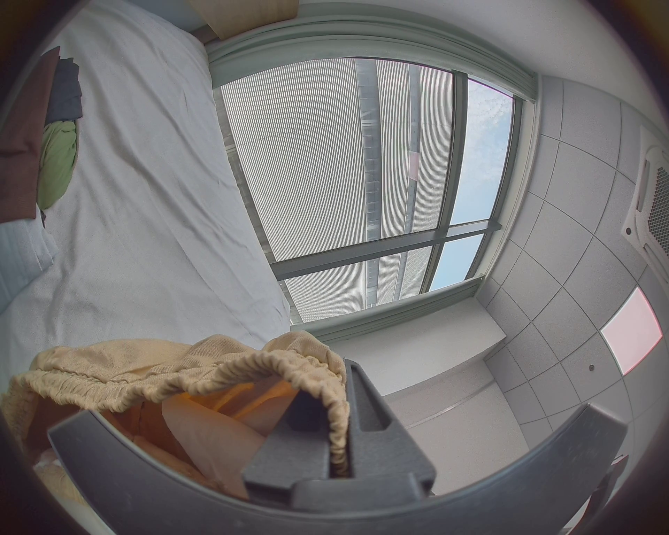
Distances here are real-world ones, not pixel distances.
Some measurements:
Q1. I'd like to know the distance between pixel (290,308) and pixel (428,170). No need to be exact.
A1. about 6 feet

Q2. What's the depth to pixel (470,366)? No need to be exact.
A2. about 7 feet

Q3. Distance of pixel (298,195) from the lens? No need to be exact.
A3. about 4 feet

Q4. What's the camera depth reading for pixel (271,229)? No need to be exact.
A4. about 4 feet

